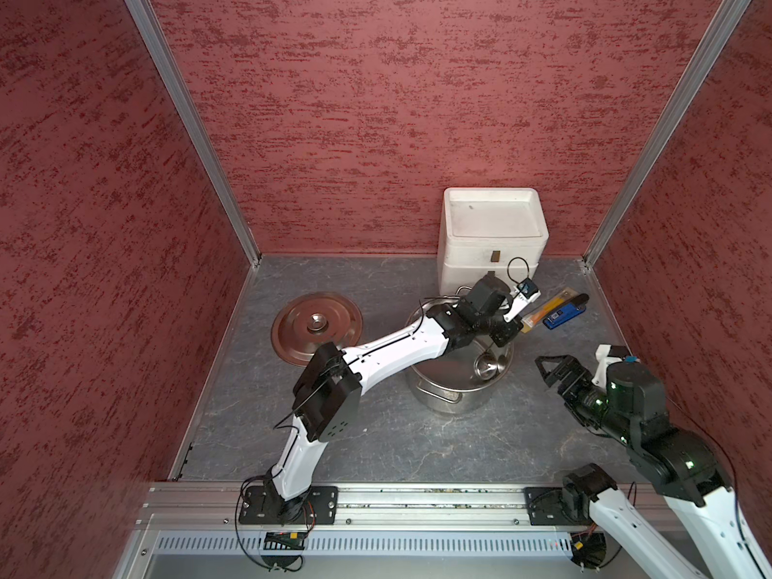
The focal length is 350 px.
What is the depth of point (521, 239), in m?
0.934
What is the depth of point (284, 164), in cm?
100.0
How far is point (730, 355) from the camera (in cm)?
73.5
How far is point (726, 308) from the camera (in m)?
0.744
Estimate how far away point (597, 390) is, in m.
0.587
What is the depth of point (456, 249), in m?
0.946
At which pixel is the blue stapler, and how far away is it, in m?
(577, 305), 1.062 m
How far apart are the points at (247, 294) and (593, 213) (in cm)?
117.0
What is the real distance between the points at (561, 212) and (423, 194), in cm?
45.4
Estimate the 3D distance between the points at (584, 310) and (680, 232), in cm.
32.8
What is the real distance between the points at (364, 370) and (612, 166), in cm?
93.9
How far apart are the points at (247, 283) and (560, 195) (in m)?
1.068
